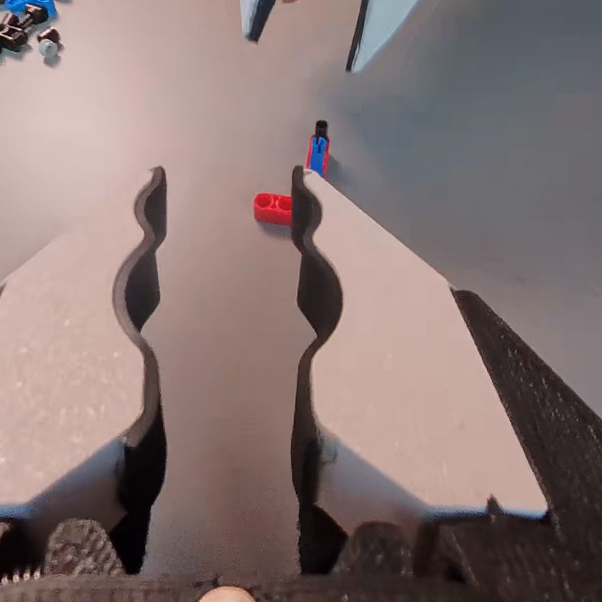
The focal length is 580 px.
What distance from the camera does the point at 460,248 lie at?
20.6cm

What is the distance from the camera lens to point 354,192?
0.703 feet

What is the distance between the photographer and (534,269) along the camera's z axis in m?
0.204

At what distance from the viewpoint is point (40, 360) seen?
7.9cm

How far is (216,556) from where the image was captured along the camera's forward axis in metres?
0.156

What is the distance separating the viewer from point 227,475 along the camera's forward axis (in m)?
0.165

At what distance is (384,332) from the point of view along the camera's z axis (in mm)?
90

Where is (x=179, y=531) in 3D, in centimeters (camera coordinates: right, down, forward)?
(-3.3, 5.9, 15.7)

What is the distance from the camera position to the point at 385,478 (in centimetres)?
7.1

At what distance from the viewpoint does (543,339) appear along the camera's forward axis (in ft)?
0.631
